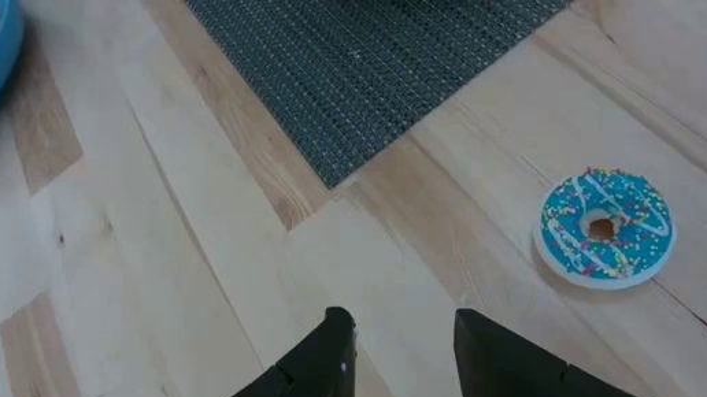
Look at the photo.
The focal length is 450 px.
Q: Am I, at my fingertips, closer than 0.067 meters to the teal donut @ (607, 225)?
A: No
